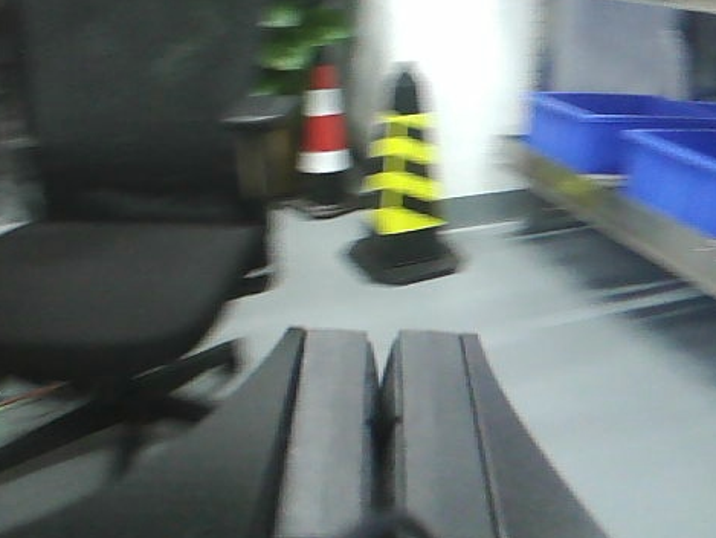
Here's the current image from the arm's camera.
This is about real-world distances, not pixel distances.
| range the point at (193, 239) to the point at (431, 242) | 1.1 m. |
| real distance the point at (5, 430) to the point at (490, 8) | 1.7 m. |
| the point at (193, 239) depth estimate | 1.3 m. |
